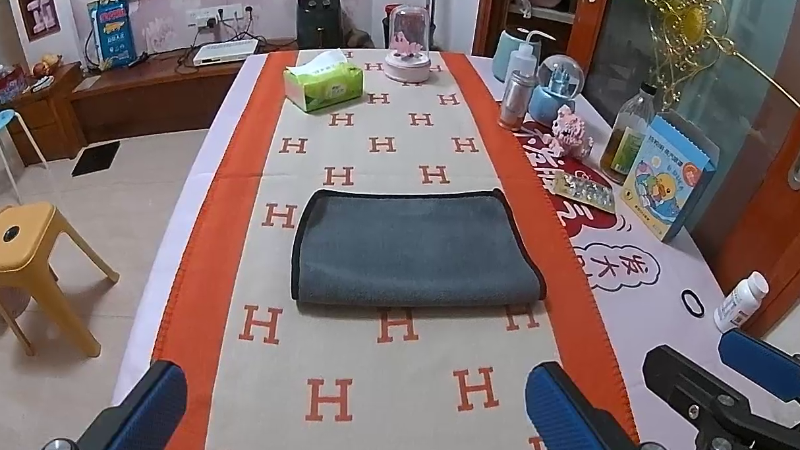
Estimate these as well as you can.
> Could you estimate how far the green tissue pack located at x=327, y=82 is from the camera? No need to be exact. Reply in plain English.
The scene depth at the green tissue pack located at x=327, y=82 is 73 cm.
> How far is the green tissue pack located at x=327, y=82 located from the grey towel located at x=363, y=248? No need to be exact. Reply in plain English.
Going straight from the green tissue pack located at x=327, y=82 to the grey towel located at x=363, y=248 covers 39 cm.
> How long is the grey towel located at x=363, y=248 at its longest point? No need to be exact. Reply in plain English.
In the real world, the longest dimension of the grey towel located at x=363, y=248 is about 29 cm.
> The grey towel located at x=363, y=248 is how far from the camera? No need to be exact. Reply in plain English.
The distance from the camera to the grey towel located at x=363, y=248 is 50 cm.
> How far away does the yellow stool located at x=16, y=248 sit from the point where this was shot? No need to be exact. Reply in plain English.
The range from the camera to the yellow stool located at x=16, y=248 is 91 cm.
